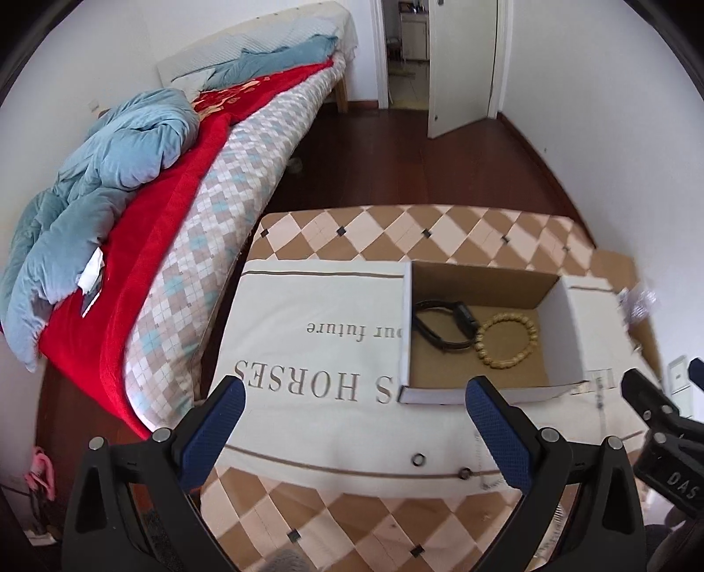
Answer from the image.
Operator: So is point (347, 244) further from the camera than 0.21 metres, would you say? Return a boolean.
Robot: true
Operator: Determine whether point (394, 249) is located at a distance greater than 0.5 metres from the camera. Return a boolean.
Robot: false
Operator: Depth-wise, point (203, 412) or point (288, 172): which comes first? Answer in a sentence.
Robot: Of point (203, 412) and point (288, 172), the camera is closer to point (203, 412).
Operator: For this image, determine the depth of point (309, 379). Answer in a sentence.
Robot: Point (309, 379) appears at a camera distance of 0.271 metres.
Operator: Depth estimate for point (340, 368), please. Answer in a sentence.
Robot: The camera sees point (340, 368) at a depth of 0.275 metres.
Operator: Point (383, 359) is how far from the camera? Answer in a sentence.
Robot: The distance from the camera to point (383, 359) is 0.276 metres.
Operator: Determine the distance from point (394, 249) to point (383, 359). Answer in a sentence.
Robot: A string stretched from point (394, 249) to point (383, 359) would measure 0.150 metres.
